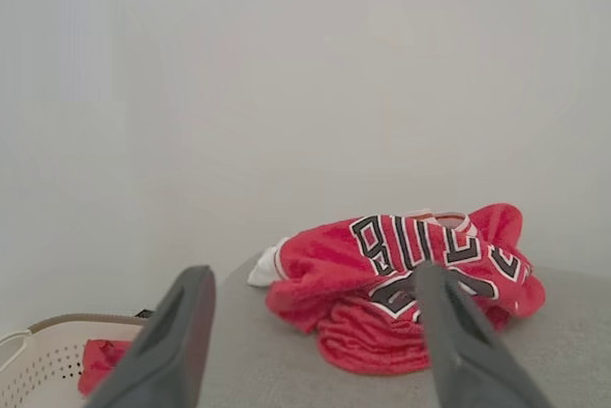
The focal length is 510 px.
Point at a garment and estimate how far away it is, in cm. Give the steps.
Location: (340, 293)
Endpoints: (388, 214), (420, 368)
Size in pixels = √((420 - 388)² + (368 - 214)²) = 157 px
Physical size ≈ 11.4 cm
Depth = focal length × physical size / size in pixels = 510 × 11.4 / 157 = 37.0 cm
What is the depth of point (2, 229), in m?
0.700
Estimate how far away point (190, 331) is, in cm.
8.4
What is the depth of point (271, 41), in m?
0.713
